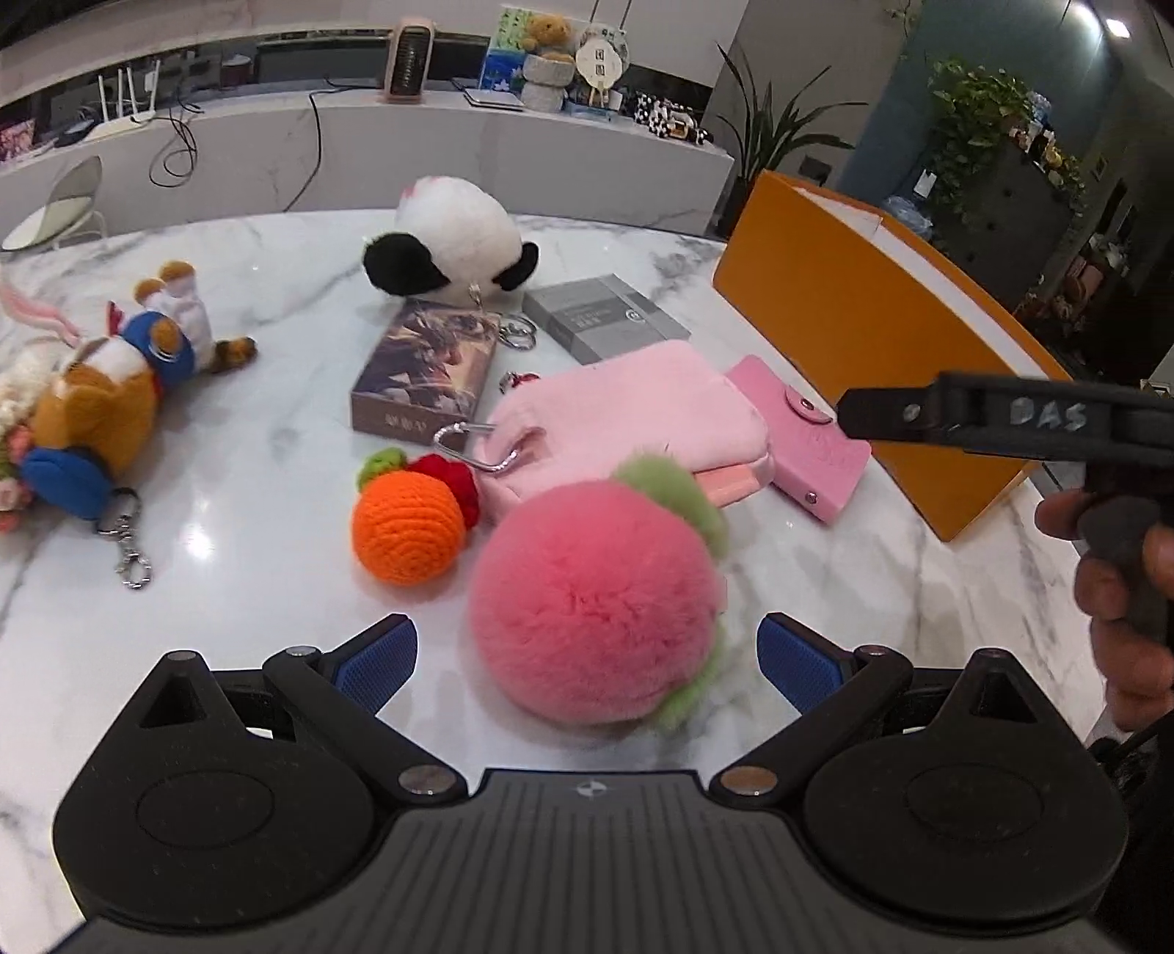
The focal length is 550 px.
the fluffy pink peach at (596, 591) physical width (mm) = 77
range to the fluffy pink peach at (596, 591) (mm) = 148
